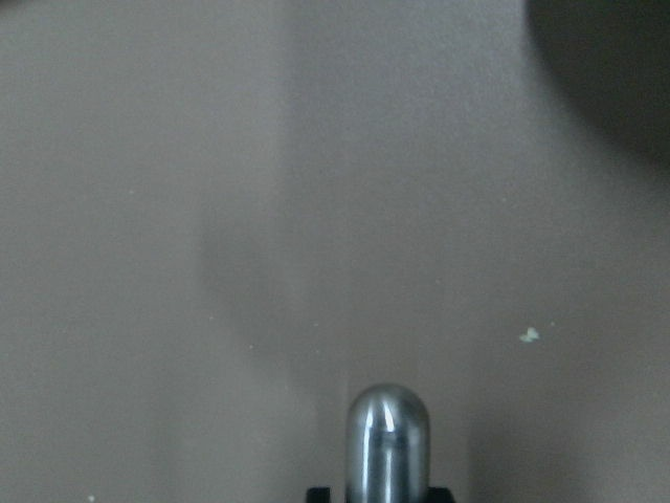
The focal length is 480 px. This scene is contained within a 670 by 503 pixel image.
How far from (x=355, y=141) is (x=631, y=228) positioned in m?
0.095

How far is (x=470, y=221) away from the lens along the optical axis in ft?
0.543

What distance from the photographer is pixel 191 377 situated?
0.193 metres

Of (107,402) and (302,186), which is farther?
(107,402)

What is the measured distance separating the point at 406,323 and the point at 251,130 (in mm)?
90

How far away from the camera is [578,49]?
0.505ft

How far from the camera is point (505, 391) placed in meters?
0.167

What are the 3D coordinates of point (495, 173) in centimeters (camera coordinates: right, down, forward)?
(5.3, -2.6, 16.2)

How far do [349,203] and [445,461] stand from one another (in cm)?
9.9

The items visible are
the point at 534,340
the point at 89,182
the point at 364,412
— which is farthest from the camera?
the point at 89,182

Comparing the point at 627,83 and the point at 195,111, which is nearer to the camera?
the point at 627,83

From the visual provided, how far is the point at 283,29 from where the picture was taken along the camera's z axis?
173 millimetres

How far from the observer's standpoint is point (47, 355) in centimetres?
20.7

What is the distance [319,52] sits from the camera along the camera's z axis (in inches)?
6.73

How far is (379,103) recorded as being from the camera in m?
0.168

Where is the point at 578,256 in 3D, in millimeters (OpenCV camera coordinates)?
(80, 2, 159)

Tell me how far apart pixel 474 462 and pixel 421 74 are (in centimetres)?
13.6

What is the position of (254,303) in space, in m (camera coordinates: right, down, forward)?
(-0.031, 0.020, 0.185)

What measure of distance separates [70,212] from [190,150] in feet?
0.194

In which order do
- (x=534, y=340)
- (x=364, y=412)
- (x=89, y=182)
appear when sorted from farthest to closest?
(x=89, y=182)
(x=534, y=340)
(x=364, y=412)

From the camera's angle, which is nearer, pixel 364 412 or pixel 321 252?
pixel 364 412

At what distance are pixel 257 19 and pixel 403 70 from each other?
2.23 inches

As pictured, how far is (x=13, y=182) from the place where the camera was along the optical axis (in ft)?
0.664
